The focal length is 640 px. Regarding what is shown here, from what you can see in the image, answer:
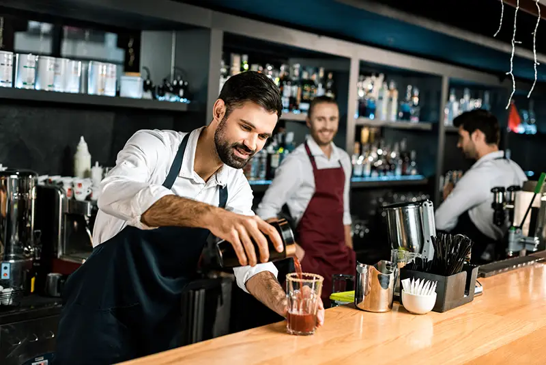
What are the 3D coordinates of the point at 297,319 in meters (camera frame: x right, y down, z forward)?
(0.06, 0.36, 1.66)

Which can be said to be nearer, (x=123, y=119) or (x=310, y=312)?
(x=310, y=312)

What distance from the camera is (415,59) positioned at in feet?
16.1

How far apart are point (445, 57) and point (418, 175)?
103 cm

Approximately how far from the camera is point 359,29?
4.04 m

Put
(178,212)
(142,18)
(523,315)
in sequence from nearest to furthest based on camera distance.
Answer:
(178,212)
(523,315)
(142,18)

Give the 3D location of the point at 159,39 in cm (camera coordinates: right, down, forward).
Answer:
(-63, -80, 357)

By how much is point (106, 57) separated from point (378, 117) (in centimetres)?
233

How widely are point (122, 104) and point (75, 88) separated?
244 mm

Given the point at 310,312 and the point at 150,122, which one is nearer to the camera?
the point at 310,312

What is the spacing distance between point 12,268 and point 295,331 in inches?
57.6

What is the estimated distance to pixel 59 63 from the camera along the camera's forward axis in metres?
2.91

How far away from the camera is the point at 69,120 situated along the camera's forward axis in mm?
3271

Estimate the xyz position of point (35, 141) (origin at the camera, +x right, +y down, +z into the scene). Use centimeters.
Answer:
(-116, -20, 313)

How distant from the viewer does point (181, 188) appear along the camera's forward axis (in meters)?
2.14

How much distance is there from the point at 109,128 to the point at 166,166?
4.82 ft

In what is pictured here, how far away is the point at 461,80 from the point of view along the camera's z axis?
567 cm

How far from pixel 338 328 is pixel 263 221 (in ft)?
1.56

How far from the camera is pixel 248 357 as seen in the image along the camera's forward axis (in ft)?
4.88

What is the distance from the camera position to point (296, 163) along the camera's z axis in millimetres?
3789

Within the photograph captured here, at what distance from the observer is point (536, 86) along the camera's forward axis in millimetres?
6680

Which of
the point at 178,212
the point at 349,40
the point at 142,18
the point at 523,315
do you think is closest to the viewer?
the point at 178,212
